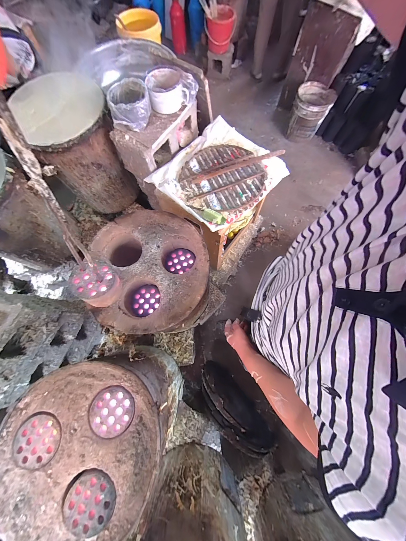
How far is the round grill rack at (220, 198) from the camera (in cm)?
85.0
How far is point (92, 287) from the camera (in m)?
0.44
